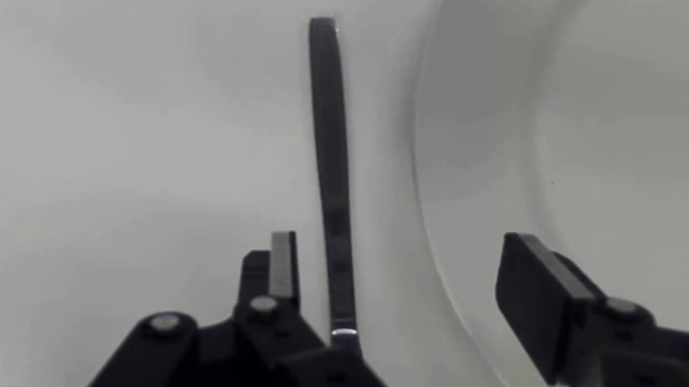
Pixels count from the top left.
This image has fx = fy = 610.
Operator: Estimate depth: the white plate at 486,95. [mm] Return JSON.
Robot: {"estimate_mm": 212}
Operator: Estimate how far from the lens the dark handle at 332,149 is. [mm] Return JSON.
Robot: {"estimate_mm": 222}
Operator: For the log: distance between the white plate at 486,95 and the dark handle at 332,149 (mm)? Return JSON.
Robot: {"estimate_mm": 55}
Operator: How far is the point at 129,226 to the point at 10,168 (mm)? Return JSON.
Robot: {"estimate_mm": 49}
Operator: What's the camera's distance to the point at 131,258 (mm)? Return JSON.
Robot: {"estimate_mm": 214}
